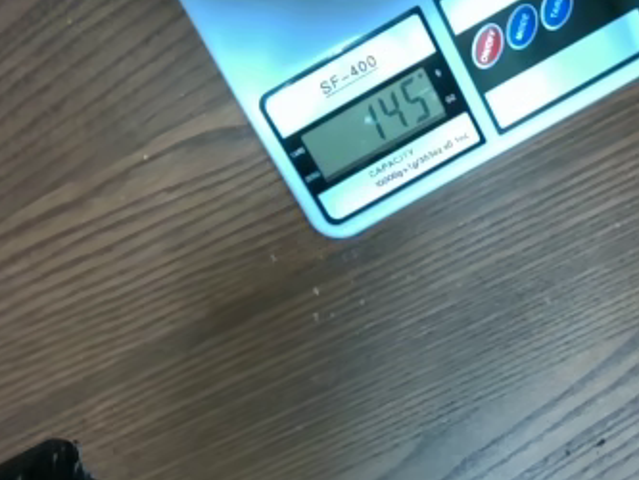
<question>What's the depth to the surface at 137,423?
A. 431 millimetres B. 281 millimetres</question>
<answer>B</answer>
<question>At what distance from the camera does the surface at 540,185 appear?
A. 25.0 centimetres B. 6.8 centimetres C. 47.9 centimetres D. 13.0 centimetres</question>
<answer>A</answer>
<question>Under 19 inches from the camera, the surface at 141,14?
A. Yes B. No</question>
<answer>A</answer>
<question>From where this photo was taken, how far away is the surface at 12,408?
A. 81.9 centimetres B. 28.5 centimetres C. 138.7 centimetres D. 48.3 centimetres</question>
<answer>B</answer>
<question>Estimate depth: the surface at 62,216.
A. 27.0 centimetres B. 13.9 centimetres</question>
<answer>A</answer>
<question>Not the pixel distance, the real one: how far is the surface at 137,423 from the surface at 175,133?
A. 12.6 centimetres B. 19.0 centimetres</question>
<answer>A</answer>
